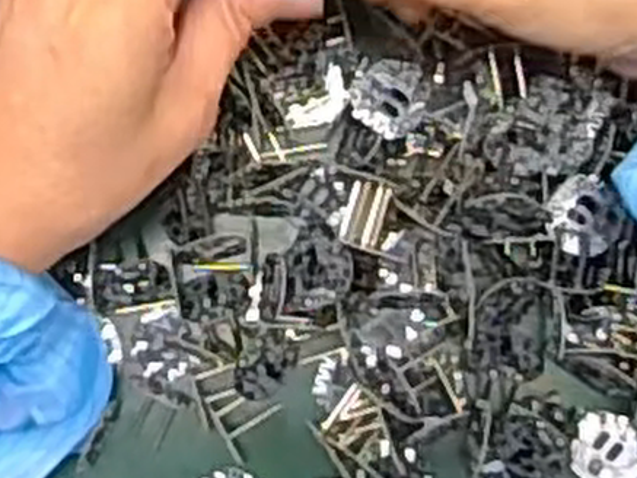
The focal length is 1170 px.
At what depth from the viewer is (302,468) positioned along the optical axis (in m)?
0.385

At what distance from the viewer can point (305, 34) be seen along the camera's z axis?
0.384m

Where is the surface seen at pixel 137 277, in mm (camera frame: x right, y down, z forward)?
(-59, 12, 375)

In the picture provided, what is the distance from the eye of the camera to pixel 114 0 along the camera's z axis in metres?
0.286

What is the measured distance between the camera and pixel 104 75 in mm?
291

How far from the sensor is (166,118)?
0.321 meters

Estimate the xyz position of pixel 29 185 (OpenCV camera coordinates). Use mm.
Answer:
(-78, -14, 308)

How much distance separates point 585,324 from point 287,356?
9.5 centimetres

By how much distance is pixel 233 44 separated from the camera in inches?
12.92

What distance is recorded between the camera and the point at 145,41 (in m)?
0.291

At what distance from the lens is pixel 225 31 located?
12.88 inches

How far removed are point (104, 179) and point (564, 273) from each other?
0.151 metres

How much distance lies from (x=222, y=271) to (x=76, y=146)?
9.5 centimetres

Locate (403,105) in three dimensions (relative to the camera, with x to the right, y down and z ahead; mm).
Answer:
(26, -42, 368)

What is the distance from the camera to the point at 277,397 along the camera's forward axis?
385 millimetres
